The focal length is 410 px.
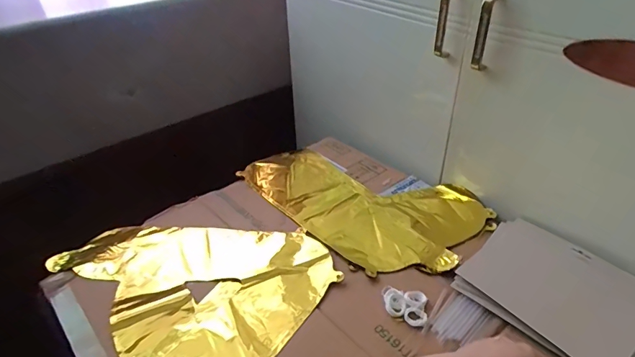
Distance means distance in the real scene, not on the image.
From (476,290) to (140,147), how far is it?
83.7 centimetres

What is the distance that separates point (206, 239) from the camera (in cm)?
64.1

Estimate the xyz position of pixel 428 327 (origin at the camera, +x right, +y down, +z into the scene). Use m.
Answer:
(0.134, 0.181, 0.497)

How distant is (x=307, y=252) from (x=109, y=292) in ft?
0.905

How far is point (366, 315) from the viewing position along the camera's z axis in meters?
0.513

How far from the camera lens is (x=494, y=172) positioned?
66.1 cm

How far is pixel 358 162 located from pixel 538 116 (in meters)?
0.329

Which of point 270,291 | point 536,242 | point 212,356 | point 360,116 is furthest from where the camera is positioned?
point 360,116

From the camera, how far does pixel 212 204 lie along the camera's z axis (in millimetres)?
723

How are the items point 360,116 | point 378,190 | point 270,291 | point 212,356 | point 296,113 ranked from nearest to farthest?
point 212,356 → point 270,291 → point 378,190 → point 296,113 → point 360,116

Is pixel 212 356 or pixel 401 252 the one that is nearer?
pixel 212 356

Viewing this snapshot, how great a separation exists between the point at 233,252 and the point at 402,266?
0.824 ft

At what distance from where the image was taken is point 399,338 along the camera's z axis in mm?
491

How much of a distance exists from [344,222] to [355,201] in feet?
0.190

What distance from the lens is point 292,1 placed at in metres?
0.968

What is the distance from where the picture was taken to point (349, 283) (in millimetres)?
556

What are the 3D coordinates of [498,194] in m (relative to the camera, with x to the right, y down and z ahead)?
(0.291, 0.026, 0.661)

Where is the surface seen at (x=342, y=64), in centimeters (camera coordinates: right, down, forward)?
(7.3, -33.6, 120.9)

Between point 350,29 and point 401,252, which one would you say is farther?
point 350,29

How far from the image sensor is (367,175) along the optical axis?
770 millimetres

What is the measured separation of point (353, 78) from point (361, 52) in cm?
7.9

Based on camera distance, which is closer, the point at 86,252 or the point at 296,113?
the point at 86,252

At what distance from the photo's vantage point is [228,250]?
0.628m
